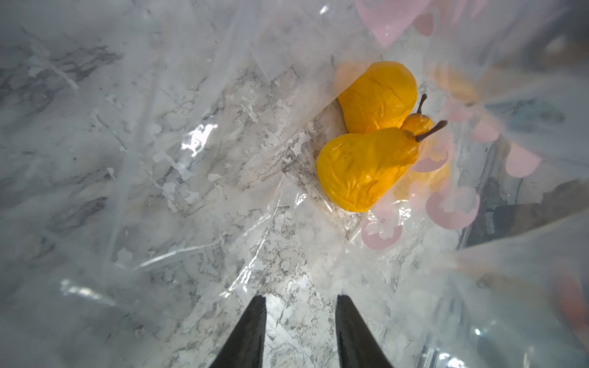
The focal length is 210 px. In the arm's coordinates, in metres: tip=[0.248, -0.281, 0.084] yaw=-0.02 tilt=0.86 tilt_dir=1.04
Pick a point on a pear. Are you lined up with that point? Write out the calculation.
Pear: pixel (363, 162)
Spot straight below the gripper: (250, 281)
Offset right in the picture ≈ 0.068 m
Offset up in the picture ≈ 0.082 m
Picture right, in the arm's axes = (cos(yaw), sin(yaw)) = (cos(-0.02), sin(-0.02)) = (1.000, -0.020)
Picture up, in the arm's axes = (-sin(yaw), cos(yaw)) = (0.020, 1.000)
Move = offset right × picture right + offset up × picture up = 0.068 × (1.000, -0.020) + 0.082 × (0.020, 1.000) = (0.070, 0.081) m
New position = tip + move = (0.248, -0.281) + (0.070, 0.081) = (0.318, -0.200) m
Distance to move = √(0.070² + 0.081²) = 0.107 m
Lined up (within 0.02 m)? 0.107 ≥ 0.02, so no
